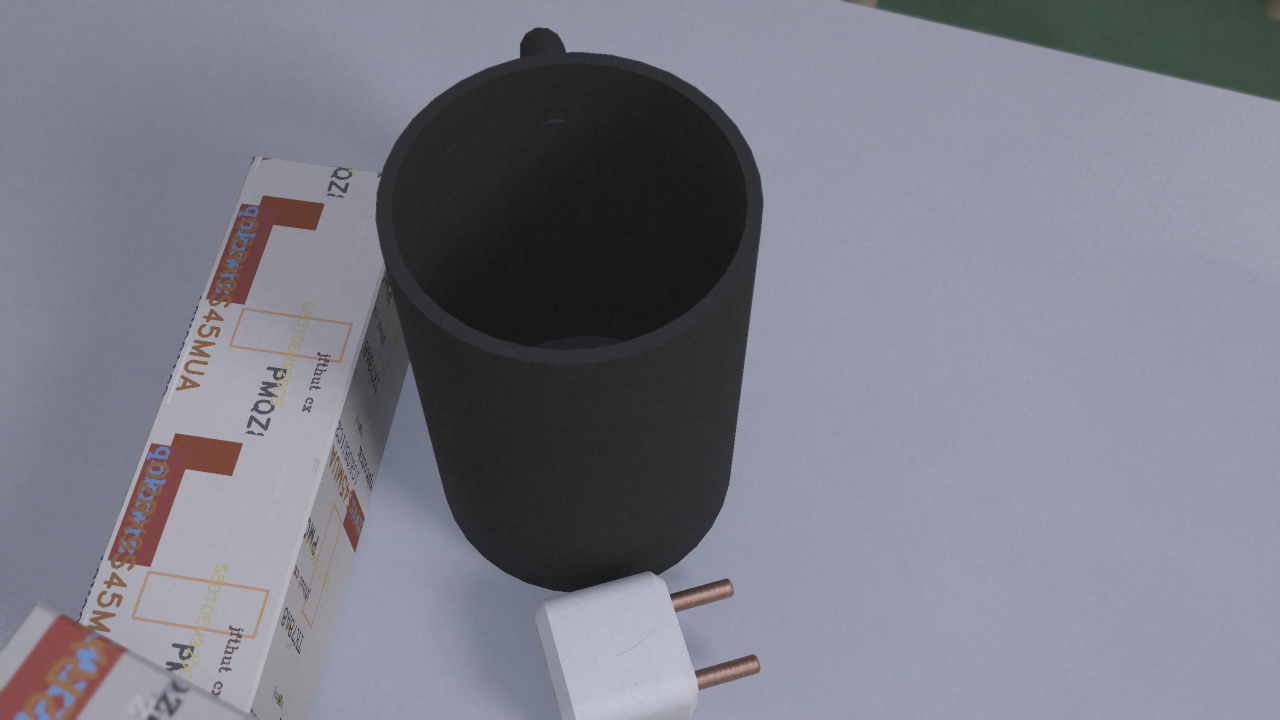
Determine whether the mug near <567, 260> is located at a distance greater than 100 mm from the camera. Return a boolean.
True
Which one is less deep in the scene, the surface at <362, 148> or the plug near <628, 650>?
The plug near <628, 650>.
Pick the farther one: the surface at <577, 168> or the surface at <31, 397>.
The surface at <31, 397>.
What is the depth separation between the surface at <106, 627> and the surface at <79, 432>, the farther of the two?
73 mm.
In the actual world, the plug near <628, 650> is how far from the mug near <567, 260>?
94 mm.
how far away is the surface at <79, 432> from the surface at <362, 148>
111 mm.
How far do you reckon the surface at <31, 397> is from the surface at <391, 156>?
153 mm.
